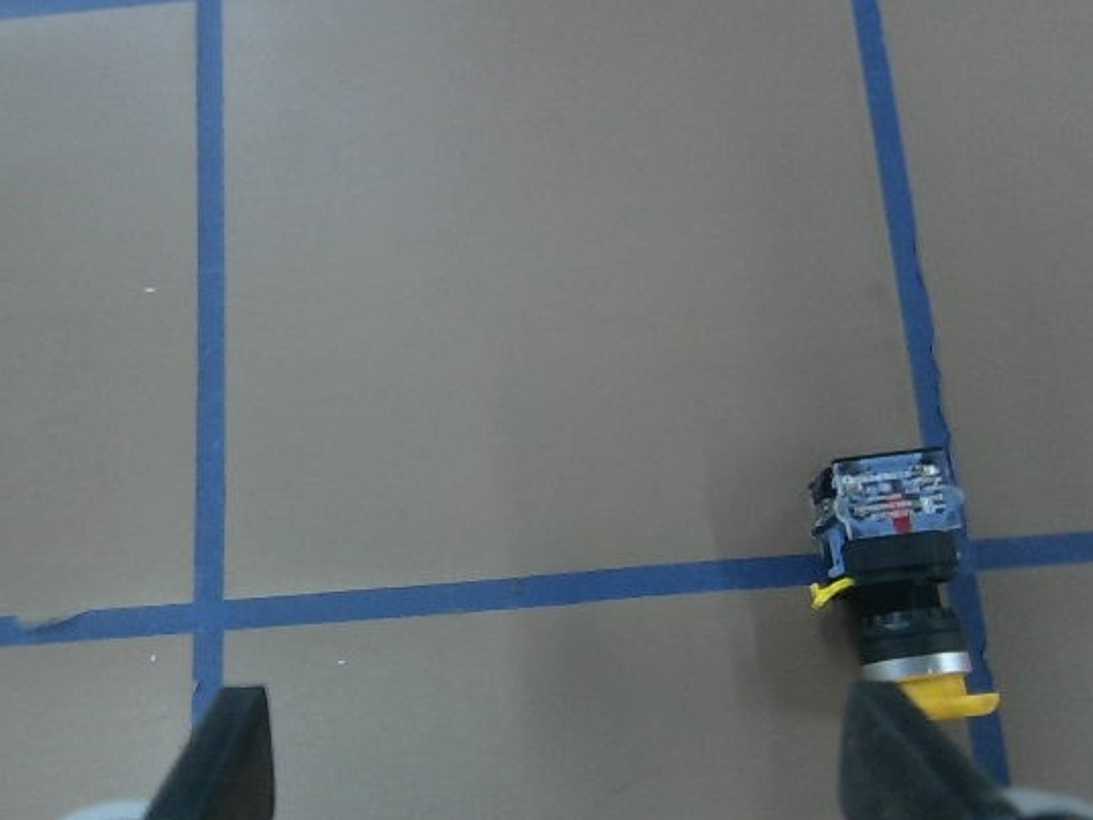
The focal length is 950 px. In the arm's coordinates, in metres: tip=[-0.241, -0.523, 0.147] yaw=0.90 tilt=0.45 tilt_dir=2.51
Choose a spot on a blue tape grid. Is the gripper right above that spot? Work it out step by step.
Blue tape grid: pixel (213, 615)
Where the gripper would land: (543, 716)
Offset right in the picture ~ -0.107 m
Offset up in the picture ~ 0.033 m
Picture right, in the arm's axes = (cos(yaw), sin(yaw)) = (cos(0.90), sin(0.90)) = (0.622, 0.783)
Picture up, in the arm's axes = (-sin(yaw), cos(yaw)) = (-0.783, 0.622)
Move = offset right * picture right + offset up * picture up = -0.107 * (0.622, 0.783) + 0.033 * (-0.783, 0.622) = (-0.092, -0.063) m
New position = tip + move = (-0.241, -0.523) + (-0.092, -0.063) = (-0.333, -0.586) m
Distance to move = sqrt((-0.092)**2 + (-0.063)**2) = 0.112 m
Lined up (within 0.02 m)? 0.112 >= 0.02, so no
